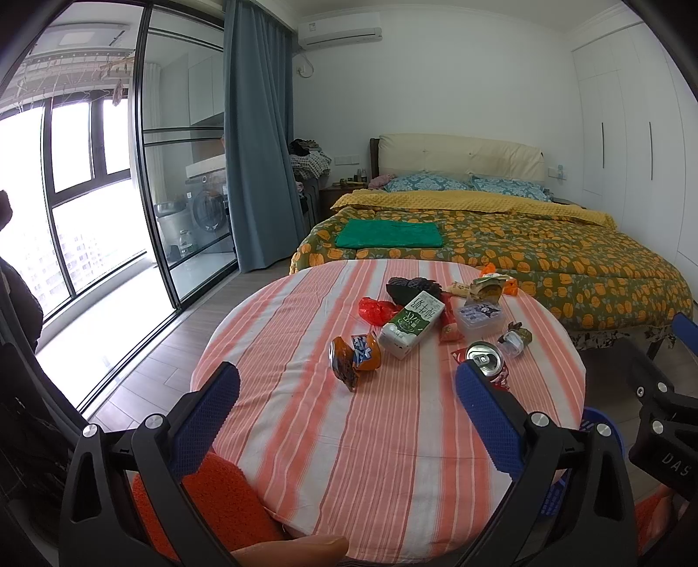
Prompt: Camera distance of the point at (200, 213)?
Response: 233.1 centimetres

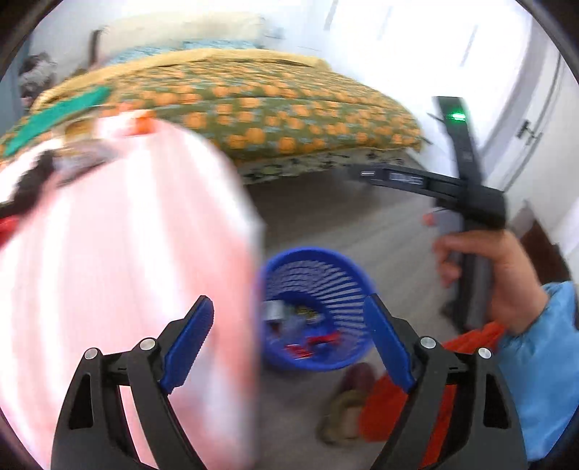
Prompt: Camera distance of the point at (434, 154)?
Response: 137.2 centimetres

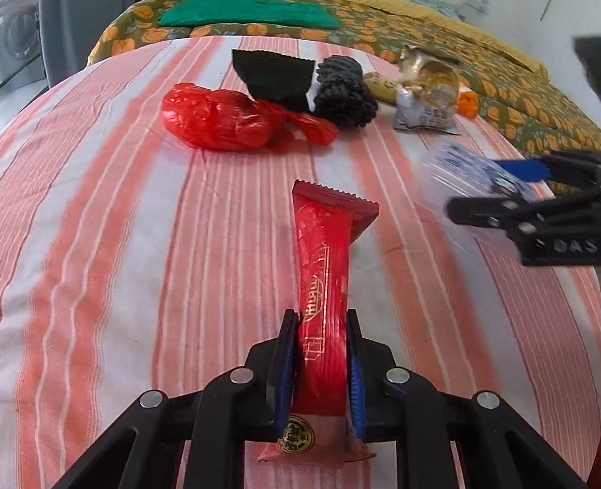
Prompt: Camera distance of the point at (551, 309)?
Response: 15.4 centimetres

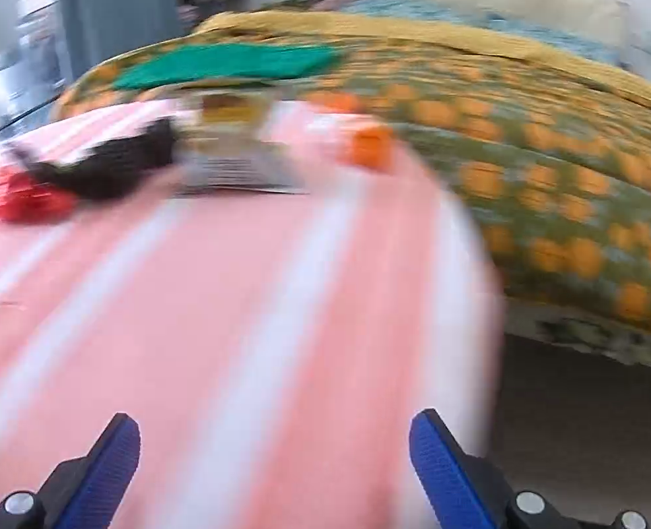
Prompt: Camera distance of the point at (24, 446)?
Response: 12.4 centimetres

